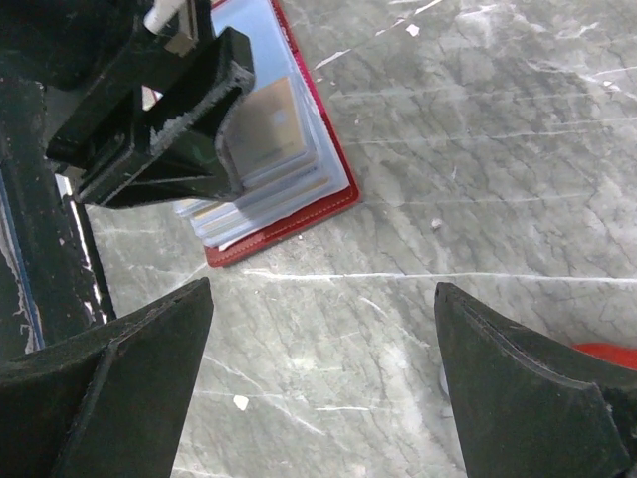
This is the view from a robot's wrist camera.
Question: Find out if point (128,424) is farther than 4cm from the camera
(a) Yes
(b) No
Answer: (a)

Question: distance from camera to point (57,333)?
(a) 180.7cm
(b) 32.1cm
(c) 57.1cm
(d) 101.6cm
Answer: (b)

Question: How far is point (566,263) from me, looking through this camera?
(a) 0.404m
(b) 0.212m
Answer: (b)

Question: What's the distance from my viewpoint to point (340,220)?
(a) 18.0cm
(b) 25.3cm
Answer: (b)

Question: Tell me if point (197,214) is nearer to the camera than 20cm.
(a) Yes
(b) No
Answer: (b)

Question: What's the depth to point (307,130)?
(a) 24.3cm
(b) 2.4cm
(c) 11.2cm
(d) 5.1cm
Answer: (a)

